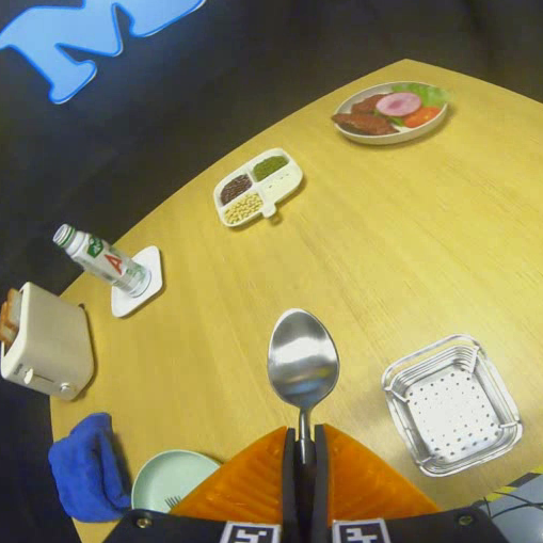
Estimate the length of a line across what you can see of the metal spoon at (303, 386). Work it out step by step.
Real size ≈ 2.7 cm
Endpoints: (272, 386), (335, 386)
Size in the image = 335 − 272 = 63 px
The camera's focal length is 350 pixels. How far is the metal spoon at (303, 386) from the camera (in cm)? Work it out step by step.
Distance = focal length × real size / size in the image = 350 × 2.7 / 63 = 15.0 cm
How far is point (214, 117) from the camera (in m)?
0.661
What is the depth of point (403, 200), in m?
0.452
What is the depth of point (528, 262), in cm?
32.9
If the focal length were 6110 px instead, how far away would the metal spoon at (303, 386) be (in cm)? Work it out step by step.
Distance = focal length × real size / size in the image = 6110 × 2.7 / 63 = 261.9 cm
